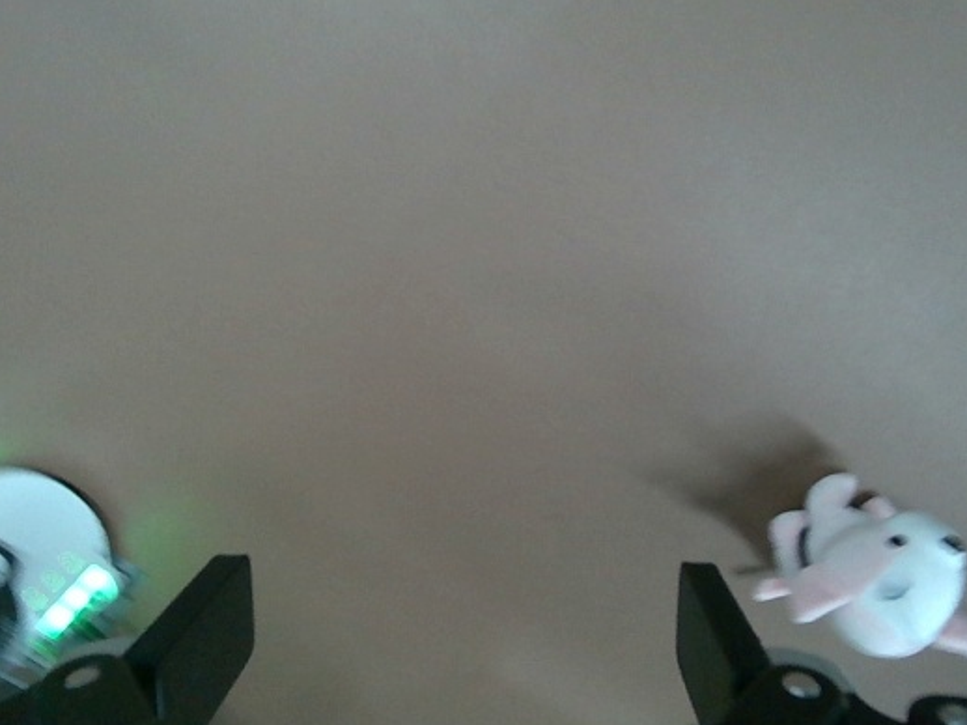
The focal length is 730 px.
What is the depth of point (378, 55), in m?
0.549
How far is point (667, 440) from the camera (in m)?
0.646
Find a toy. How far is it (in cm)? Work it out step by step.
Position in the image: (882, 568)
Opposite edges: (850, 643), (918, 512)
Span in pixels = sqrt((918 - 850)^2 + (643 - 512)^2) = 148 px
Actual span ≈ 12.2 cm
Depth = focal length * actual span / span in pixels = 730 * 12.2 / 148 = 60.2 cm
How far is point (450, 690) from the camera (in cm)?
73.8
